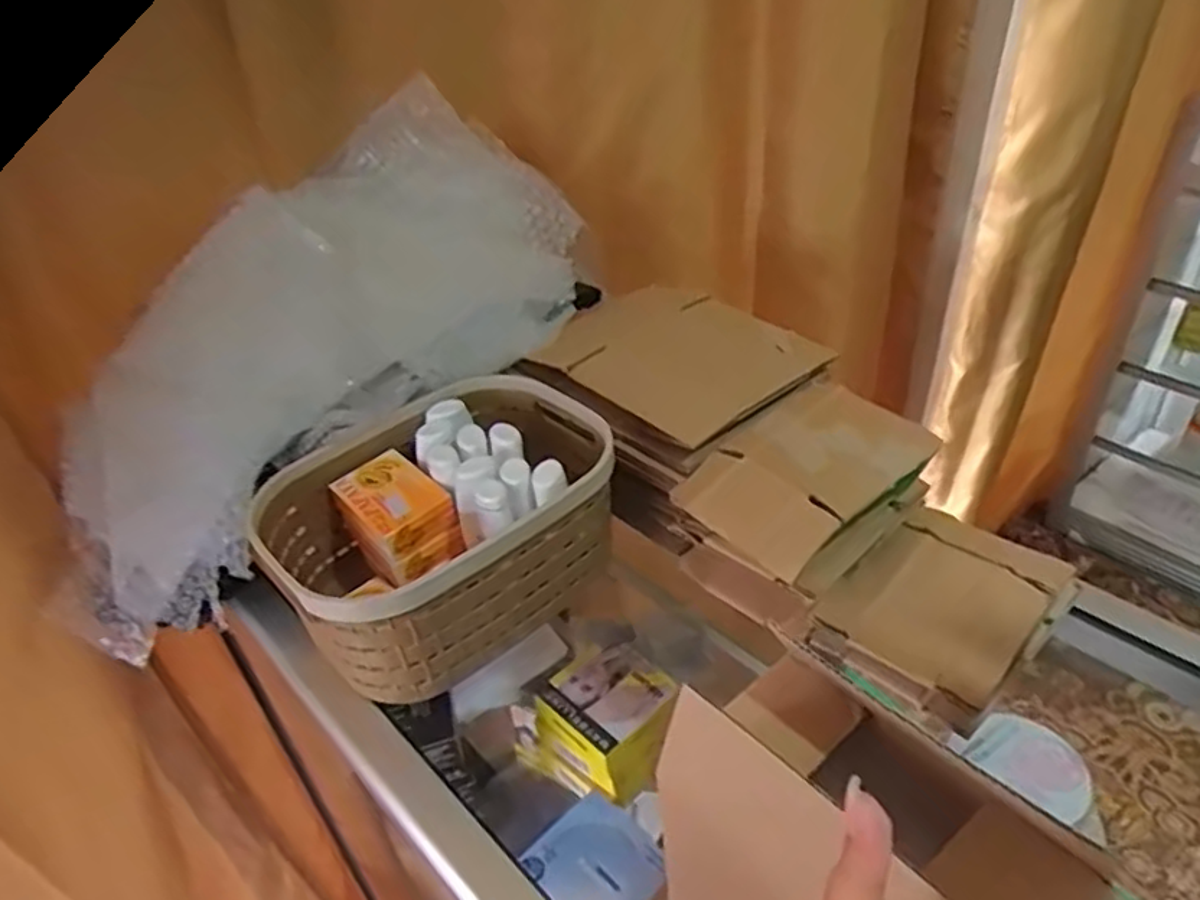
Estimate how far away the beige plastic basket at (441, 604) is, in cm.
52.4
